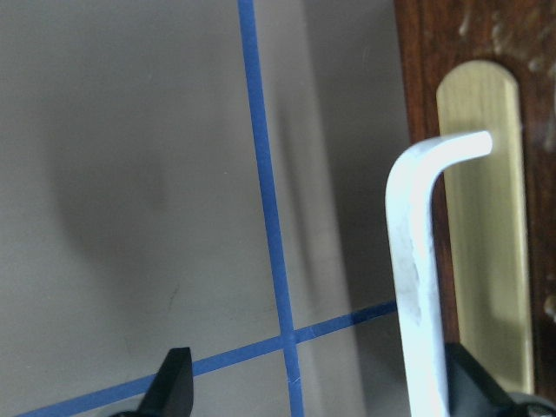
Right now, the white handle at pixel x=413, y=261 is 2 in from the gripper tips.
